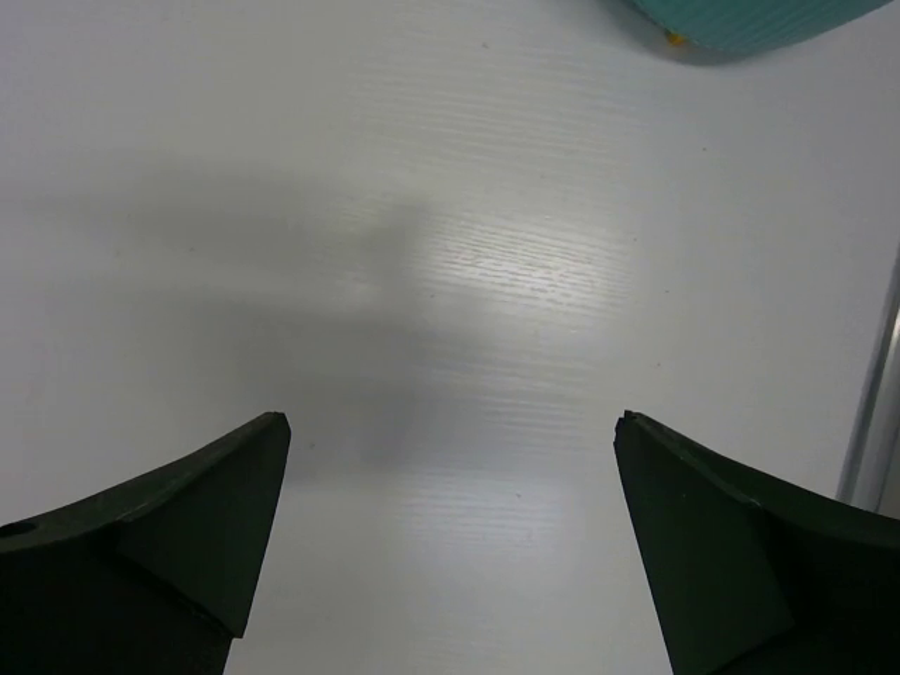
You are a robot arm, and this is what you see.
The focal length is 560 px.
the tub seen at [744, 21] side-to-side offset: right: 4.3 inches
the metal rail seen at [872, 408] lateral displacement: right: 8.8 inches
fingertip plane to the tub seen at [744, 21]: 5.5 inches
